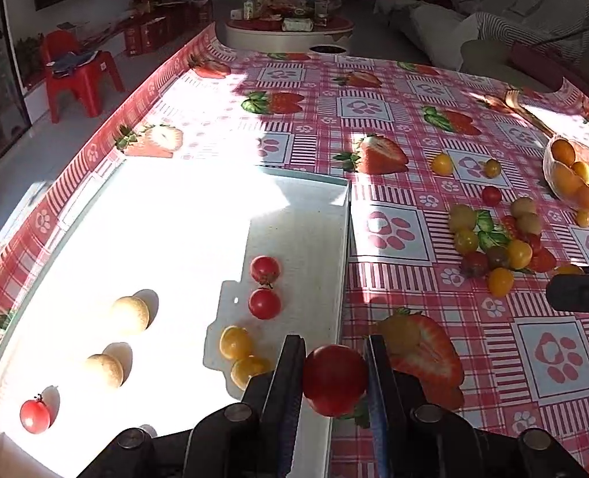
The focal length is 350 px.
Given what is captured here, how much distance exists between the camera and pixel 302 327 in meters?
0.22

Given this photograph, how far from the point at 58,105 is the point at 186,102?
74.96 inches

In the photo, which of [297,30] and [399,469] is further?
[297,30]

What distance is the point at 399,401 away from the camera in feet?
0.25

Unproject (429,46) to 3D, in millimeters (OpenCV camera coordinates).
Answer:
(802, -1221, 1863)

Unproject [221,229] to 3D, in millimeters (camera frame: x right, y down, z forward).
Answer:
(-58, -8, 277)

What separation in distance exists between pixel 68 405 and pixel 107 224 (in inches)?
5.98

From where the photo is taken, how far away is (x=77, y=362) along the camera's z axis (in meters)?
0.19

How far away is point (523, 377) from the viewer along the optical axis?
0.619 ft

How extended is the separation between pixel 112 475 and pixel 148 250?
22.3 cm

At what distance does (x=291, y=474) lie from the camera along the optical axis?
15.4 centimetres

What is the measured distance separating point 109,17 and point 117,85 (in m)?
1.21

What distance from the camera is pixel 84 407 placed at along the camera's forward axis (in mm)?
169

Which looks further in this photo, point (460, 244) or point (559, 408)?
point (460, 244)

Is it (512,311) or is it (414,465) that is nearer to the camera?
(414,465)

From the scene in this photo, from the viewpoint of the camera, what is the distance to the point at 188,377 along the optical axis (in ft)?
0.62

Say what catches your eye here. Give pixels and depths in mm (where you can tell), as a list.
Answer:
- white tray [341,228]
- red cherry tomato [334,380]: 104 mm

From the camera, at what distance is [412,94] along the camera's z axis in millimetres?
509
